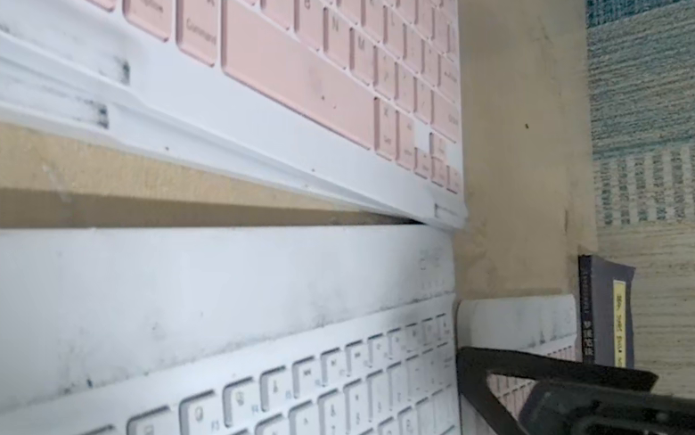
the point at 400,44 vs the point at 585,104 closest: point at 400,44
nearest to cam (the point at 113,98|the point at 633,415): point at 113,98
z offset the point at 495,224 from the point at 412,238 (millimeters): 117
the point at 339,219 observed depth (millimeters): 195
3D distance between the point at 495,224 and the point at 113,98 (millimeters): 273
